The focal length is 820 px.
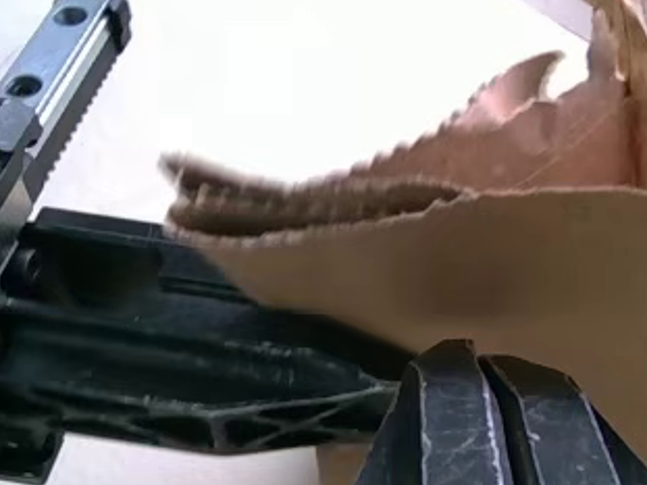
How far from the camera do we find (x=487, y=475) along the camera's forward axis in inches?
2.52

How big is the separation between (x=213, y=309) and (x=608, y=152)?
0.06 meters

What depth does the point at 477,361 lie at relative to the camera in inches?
3.21

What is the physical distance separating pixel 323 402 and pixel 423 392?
0.04 meters

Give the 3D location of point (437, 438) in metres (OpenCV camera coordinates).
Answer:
(0.010, 0.017, 0.068)

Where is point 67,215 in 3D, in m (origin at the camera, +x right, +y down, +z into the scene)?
(-0.039, -0.004, 0.131)

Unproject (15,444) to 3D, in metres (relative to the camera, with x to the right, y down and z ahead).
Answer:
(-0.048, 0.032, 0.134)

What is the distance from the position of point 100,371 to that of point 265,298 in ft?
0.09

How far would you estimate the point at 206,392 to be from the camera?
4.31 inches

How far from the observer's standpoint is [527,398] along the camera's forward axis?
7.3 centimetres

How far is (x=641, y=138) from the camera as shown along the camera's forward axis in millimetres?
109

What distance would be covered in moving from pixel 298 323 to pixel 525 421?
0.05 metres

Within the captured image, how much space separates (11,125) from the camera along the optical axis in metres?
0.13

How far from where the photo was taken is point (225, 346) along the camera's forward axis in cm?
11.0

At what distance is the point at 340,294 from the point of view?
0.11 metres

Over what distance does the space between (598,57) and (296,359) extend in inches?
2.27

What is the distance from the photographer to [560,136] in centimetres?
10.5
